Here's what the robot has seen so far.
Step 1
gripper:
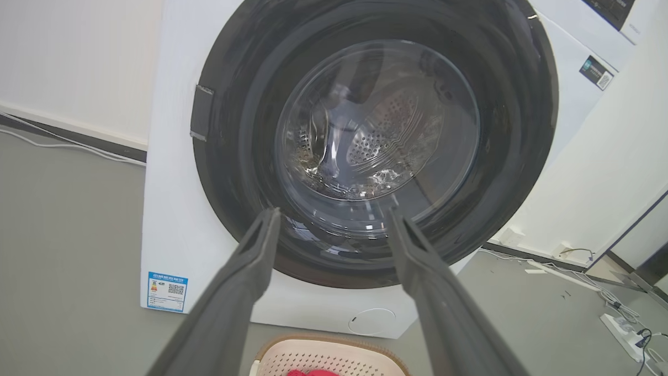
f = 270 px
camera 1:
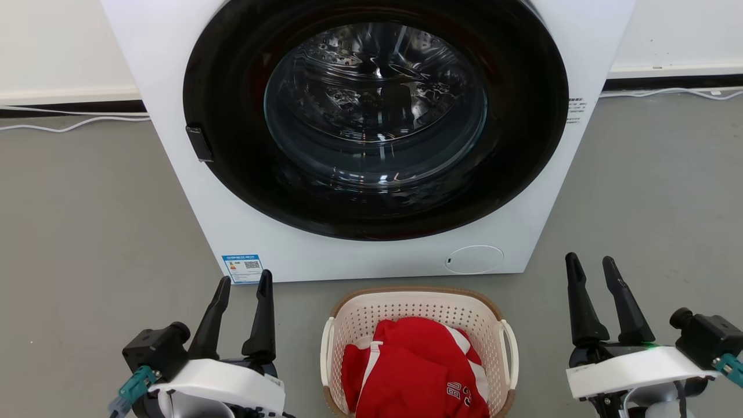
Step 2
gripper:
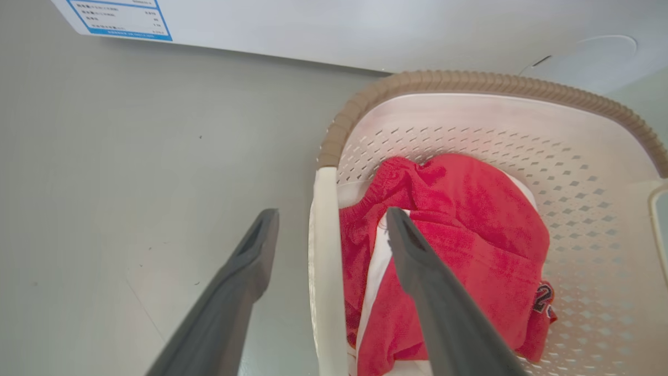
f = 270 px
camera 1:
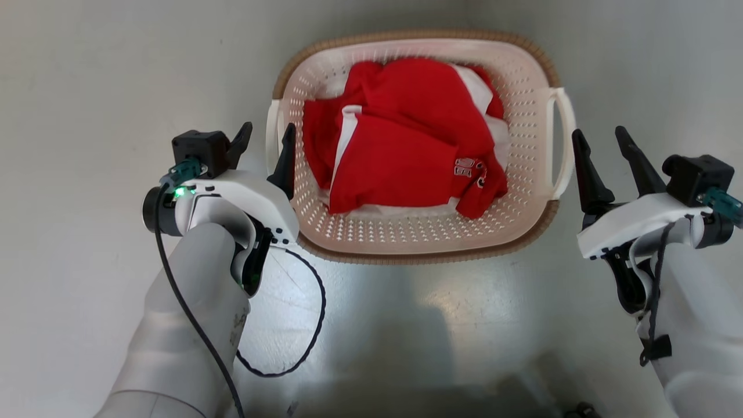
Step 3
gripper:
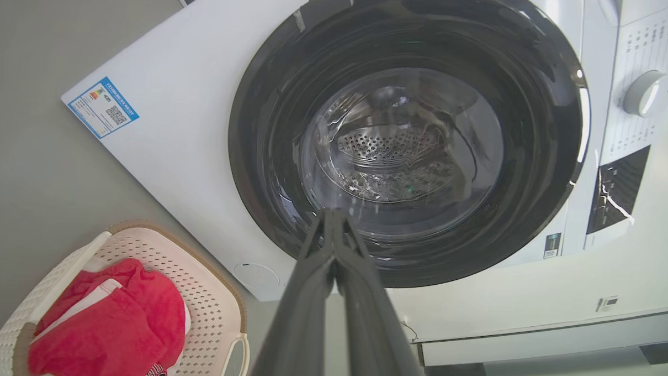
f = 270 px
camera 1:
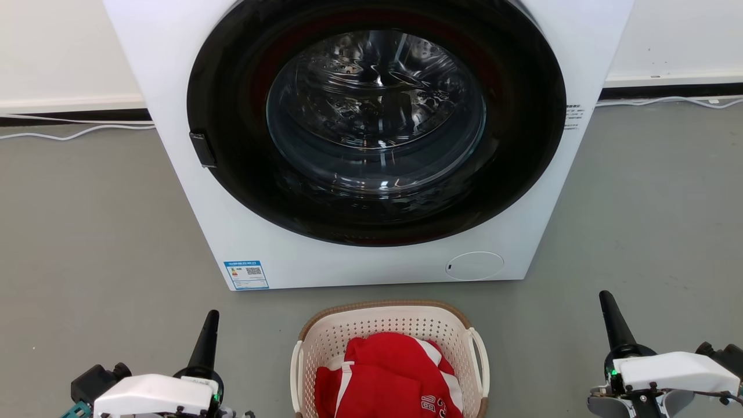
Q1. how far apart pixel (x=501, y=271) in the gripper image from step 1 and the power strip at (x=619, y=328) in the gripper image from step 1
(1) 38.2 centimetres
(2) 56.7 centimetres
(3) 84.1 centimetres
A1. 2

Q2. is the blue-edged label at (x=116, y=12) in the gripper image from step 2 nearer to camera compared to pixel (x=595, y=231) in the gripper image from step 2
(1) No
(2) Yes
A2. 2

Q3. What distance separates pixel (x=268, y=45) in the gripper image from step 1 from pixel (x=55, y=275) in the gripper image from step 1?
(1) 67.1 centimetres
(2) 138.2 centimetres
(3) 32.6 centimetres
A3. 1

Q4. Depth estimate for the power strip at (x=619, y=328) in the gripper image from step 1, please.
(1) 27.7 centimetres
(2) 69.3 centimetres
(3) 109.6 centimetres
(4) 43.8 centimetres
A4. 3

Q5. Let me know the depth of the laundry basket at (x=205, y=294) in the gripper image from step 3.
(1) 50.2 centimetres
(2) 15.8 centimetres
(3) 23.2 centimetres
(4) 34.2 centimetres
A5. 1

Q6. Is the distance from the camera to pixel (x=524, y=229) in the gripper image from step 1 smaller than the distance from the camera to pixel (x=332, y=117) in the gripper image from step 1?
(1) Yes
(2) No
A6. 2

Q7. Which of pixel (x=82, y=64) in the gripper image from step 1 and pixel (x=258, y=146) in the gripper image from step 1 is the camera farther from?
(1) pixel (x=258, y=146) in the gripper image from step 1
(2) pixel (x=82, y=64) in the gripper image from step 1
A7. 2

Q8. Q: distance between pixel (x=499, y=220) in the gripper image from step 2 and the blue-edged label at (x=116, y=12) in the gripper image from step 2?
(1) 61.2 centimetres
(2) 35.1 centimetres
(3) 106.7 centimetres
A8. 2

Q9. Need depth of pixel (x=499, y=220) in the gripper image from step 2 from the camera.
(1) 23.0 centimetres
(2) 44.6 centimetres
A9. 1

